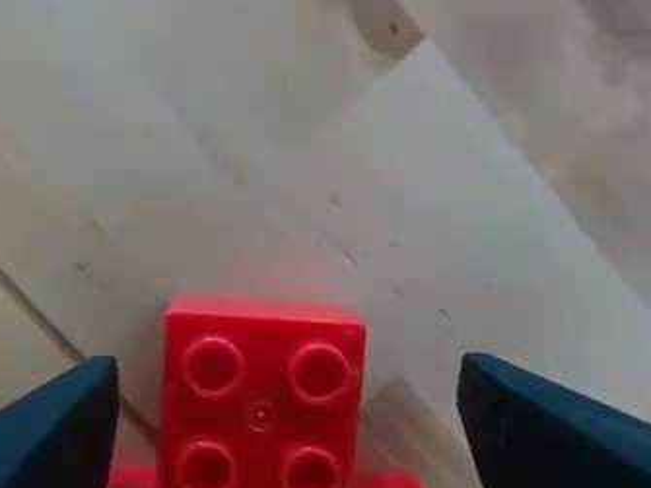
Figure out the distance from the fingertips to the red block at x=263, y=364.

1.3 cm

